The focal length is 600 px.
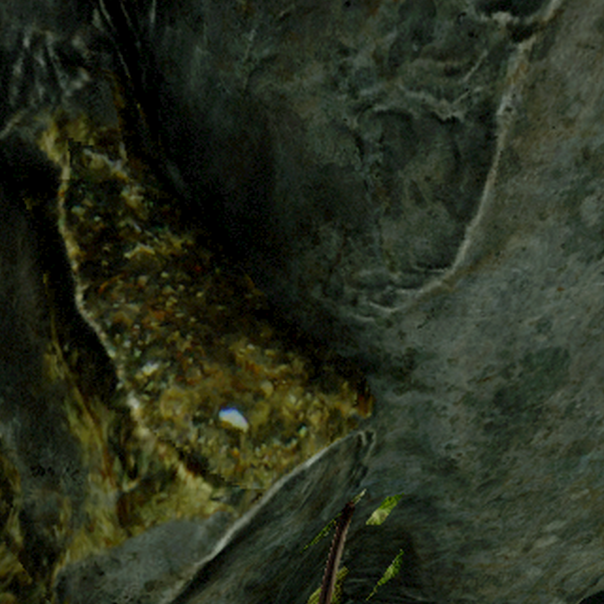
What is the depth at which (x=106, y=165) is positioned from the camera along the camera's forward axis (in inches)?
60.1

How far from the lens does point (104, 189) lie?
151 centimetres

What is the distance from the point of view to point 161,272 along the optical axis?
1.49 m

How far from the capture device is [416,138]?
1196 mm

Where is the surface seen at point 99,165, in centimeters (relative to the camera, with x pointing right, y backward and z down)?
(-46, -152, -33)

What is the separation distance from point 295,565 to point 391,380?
563 mm

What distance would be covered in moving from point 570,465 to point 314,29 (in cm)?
151

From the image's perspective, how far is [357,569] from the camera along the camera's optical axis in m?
2.42

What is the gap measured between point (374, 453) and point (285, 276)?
0.51 m

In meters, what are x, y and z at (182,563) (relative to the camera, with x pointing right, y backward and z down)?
(-0.22, -1.28, 0.51)

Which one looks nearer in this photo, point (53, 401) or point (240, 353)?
point (53, 401)

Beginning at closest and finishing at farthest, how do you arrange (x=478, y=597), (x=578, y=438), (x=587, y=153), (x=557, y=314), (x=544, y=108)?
(x=544, y=108)
(x=587, y=153)
(x=557, y=314)
(x=578, y=438)
(x=478, y=597)

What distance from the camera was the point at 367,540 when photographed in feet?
6.98

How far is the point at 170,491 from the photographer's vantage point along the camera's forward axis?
1.25 meters

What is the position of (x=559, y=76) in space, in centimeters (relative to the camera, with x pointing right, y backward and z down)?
(47, -101, -41)

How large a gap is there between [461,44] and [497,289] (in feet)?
1.76

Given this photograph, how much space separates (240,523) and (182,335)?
420 mm

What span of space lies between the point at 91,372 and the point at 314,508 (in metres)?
0.59

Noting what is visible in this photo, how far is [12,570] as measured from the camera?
1.33 metres

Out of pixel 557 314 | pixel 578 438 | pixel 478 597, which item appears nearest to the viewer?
pixel 557 314

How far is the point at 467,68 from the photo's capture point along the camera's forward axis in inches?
42.3
